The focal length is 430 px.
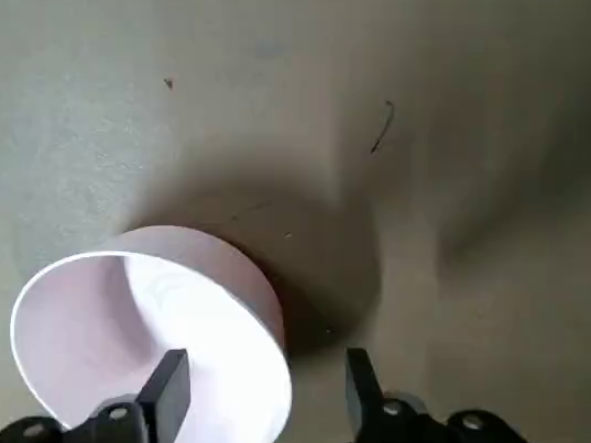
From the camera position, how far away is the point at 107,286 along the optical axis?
8.43 inches

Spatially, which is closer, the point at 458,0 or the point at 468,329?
the point at 458,0

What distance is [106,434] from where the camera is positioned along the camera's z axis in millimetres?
96

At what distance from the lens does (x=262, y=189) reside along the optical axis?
0.181m

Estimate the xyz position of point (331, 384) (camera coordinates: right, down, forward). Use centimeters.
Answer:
(1.9, 8.6, 22.6)

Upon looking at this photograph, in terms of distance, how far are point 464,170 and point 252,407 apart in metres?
0.142

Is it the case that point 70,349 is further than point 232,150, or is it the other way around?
point 70,349

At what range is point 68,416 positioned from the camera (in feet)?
0.647

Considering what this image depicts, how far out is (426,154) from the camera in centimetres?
16.5

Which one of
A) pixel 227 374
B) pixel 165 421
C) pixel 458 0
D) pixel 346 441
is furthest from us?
pixel 346 441

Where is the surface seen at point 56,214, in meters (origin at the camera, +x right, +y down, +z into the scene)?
(-0.114, -0.003, 0.202)

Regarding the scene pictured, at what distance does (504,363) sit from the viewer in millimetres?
205

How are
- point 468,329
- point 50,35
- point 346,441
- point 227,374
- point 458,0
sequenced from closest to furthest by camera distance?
point 458,0 < point 50,35 < point 468,329 < point 227,374 < point 346,441

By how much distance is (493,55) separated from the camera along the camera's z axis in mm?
147

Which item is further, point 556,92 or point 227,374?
point 227,374

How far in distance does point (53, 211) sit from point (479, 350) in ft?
0.700

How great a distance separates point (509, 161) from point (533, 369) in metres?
0.108

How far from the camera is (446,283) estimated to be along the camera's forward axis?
18.9 cm

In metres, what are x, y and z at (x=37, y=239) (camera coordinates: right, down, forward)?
(-0.128, 0.009, 0.210)

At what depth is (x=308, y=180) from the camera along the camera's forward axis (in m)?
0.177

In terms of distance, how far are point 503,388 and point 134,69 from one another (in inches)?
8.81

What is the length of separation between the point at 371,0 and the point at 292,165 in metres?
0.067

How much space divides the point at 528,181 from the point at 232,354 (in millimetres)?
160
